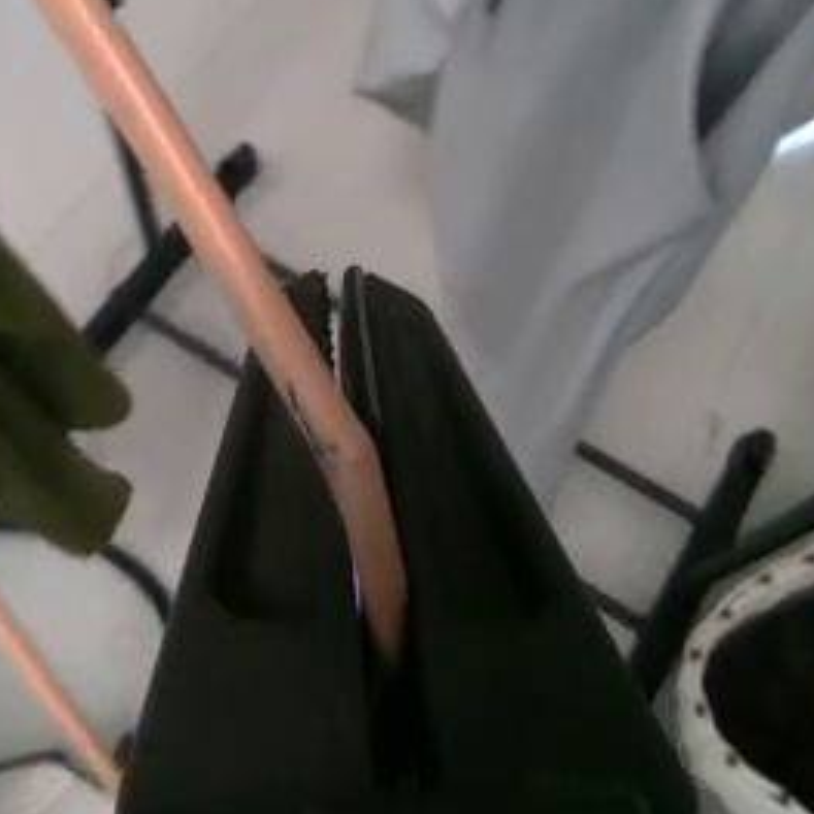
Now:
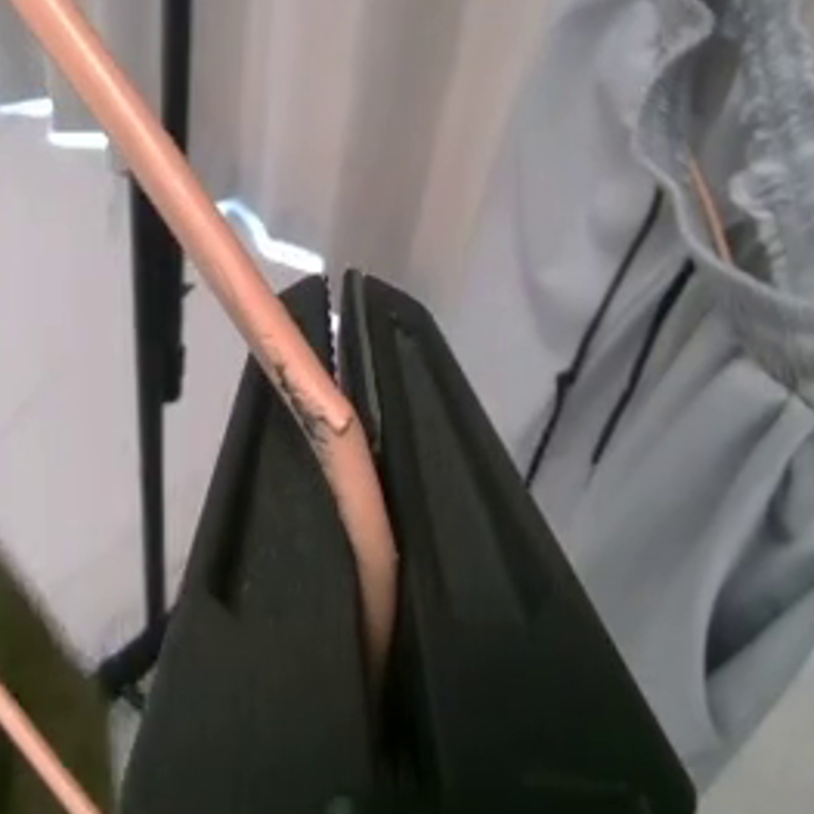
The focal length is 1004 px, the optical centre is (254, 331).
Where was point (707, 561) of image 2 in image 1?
[688, 12]
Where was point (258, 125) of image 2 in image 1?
out of view
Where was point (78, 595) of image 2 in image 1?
[75, 236]
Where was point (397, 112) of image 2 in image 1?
out of view
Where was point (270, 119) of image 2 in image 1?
out of view
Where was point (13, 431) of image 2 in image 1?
out of view
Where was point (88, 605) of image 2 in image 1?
[86, 243]
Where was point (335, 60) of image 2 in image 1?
out of view
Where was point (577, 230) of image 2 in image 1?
out of view
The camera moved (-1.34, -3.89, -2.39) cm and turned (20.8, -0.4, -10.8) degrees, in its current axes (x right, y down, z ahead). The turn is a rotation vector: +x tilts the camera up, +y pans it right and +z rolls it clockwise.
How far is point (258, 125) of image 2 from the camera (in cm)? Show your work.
In image 1: out of view, so can't triangulate
Depth ≈ 172.2 cm
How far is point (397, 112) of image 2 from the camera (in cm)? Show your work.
In image 1: out of view, so can't triangulate
Depth ≈ 146.9 cm
